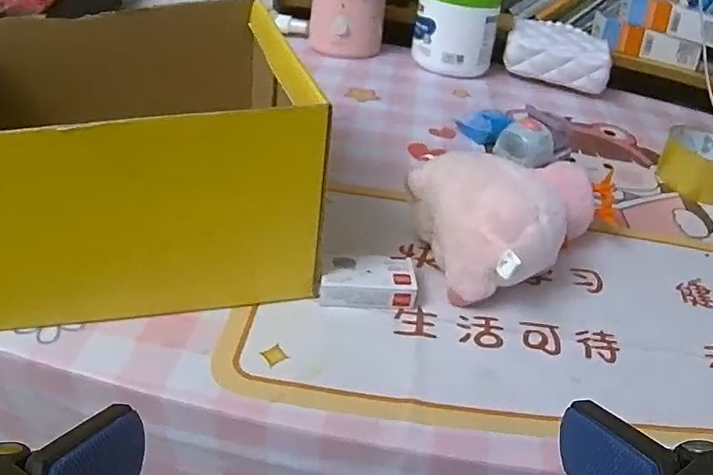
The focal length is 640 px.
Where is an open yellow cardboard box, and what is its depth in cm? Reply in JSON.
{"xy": [95, 194], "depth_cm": 28.3}
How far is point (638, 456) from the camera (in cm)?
10.3
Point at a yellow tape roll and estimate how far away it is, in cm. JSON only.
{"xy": [701, 164], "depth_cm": 50.8}
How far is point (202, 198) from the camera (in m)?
0.302
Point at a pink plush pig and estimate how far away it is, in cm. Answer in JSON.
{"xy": [495, 216], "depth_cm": 34.1}
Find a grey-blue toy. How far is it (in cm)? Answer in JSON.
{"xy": [521, 138], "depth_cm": 43.8}
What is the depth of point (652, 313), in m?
0.385
